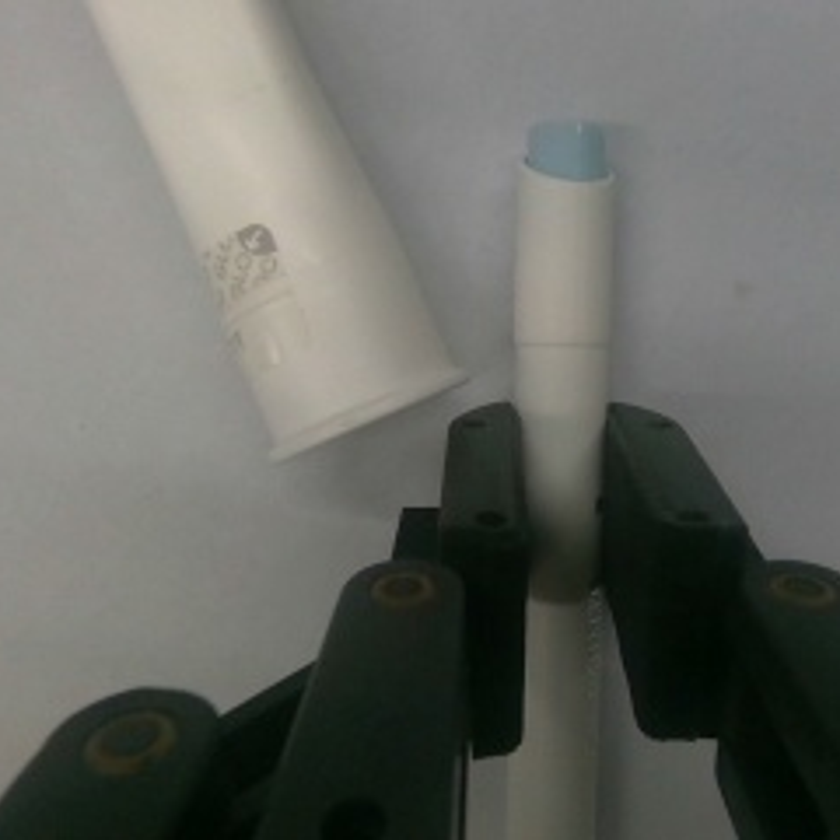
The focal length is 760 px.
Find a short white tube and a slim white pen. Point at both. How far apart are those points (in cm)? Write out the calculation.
Short white tube: pixel (341, 358), depth: about 8.3 cm
Slim white pen: pixel (565, 229), depth: about 8.8 cm
Difference in the image plane: about 2.9 cm
Depth difference = 8.8 - 8.3 = 0.5 cm
Distance = sqrt(difference in the image plane^2 + depth difference^2) = sqrt(2.9^2 + 0.5^2) = 2.9 cm
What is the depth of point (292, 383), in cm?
8.4
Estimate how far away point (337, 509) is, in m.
0.111
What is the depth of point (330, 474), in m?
0.111
